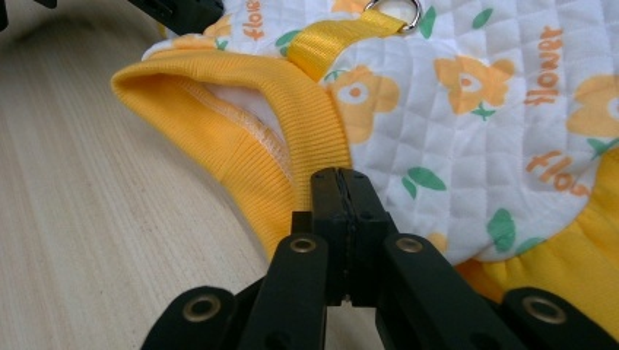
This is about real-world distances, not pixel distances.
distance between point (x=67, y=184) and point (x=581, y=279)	19.8 cm.
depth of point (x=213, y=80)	10.2 cm.
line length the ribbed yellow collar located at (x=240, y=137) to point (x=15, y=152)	14.0 cm.
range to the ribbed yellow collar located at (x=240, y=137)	10.4 cm.
